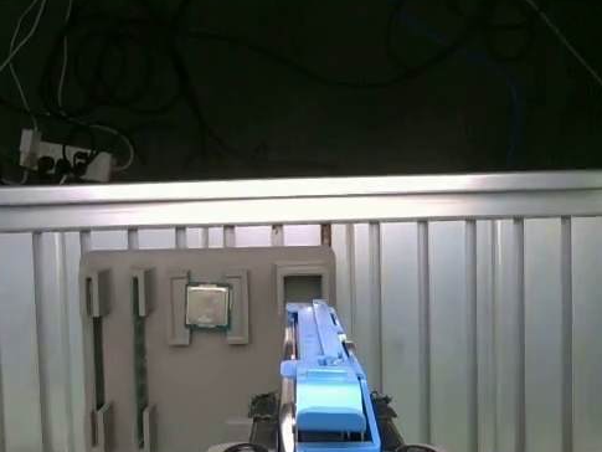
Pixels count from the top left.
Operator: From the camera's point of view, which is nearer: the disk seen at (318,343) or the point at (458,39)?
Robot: The disk seen at (318,343).
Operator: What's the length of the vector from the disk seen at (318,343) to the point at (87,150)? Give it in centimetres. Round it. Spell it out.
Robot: One hundred nineteen centimetres.
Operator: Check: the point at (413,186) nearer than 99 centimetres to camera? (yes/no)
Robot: Yes.
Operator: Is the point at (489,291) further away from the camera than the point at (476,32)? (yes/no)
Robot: No.
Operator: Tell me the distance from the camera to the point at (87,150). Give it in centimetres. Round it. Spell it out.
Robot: One hundred twenty-two centimetres.
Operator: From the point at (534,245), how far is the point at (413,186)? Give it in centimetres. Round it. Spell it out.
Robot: Eleven centimetres.
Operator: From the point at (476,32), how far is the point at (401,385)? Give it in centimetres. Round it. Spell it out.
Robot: One hundred six centimetres.
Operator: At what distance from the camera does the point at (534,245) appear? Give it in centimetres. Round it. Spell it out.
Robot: Forty-one centimetres.
